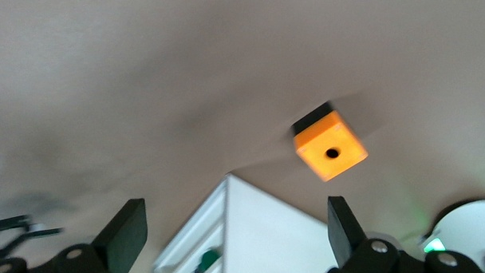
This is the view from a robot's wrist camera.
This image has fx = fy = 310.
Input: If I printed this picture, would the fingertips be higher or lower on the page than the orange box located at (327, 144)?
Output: Lower.
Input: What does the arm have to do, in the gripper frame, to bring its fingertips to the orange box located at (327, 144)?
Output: 4.4 inches right, then 1.8 inches down, then 10.3 inches forward.
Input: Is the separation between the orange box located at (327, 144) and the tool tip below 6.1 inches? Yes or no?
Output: No.
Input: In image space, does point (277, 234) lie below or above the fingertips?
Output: Below.
